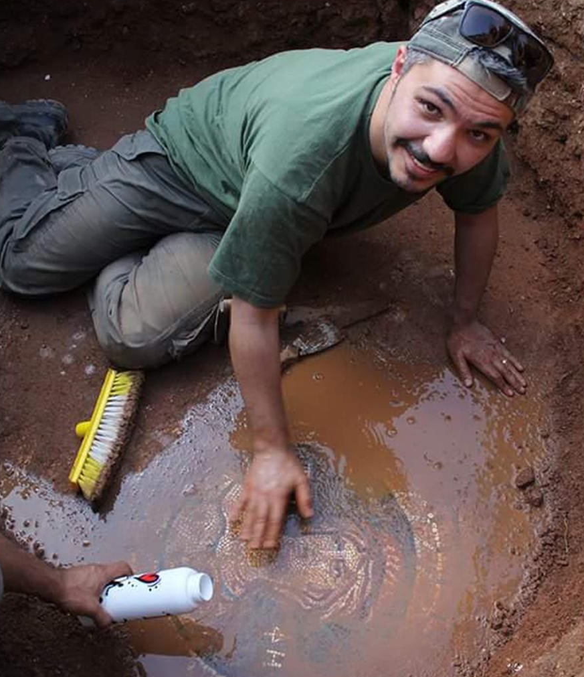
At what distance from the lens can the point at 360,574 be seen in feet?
6.76

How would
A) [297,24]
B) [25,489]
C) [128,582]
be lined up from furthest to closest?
[297,24] → [25,489] → [128,582]

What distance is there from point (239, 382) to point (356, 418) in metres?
0.43

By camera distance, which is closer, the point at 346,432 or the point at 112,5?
the point at 346,432

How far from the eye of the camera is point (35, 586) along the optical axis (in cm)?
182

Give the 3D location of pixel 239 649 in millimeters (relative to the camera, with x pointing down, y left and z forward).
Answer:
(684, 115, 1965)

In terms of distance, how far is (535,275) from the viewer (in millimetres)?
2547

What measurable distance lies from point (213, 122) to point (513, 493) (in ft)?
3.82

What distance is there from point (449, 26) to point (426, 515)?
1.11 meters

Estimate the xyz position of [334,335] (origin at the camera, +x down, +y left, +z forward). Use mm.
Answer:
(-7, -113, 2393)

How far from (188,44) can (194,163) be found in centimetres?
85

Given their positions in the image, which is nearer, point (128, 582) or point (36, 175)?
point (128, 582)

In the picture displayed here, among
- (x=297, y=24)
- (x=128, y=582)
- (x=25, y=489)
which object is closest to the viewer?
(x=128, y=582)

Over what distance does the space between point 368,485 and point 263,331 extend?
1.72 ft

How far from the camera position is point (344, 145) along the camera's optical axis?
5.79 feet

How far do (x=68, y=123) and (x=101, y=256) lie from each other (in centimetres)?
71

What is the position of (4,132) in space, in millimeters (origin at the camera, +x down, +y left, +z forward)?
(-622, 868, 2677)

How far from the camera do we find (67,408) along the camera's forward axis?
2.32 meters

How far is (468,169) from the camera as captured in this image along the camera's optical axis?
1771 millimetres

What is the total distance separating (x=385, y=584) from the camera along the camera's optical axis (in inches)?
80.5

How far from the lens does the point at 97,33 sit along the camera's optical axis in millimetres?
2862

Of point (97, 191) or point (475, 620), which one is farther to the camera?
point (97, 191)

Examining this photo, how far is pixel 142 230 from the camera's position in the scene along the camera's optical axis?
7.82ft
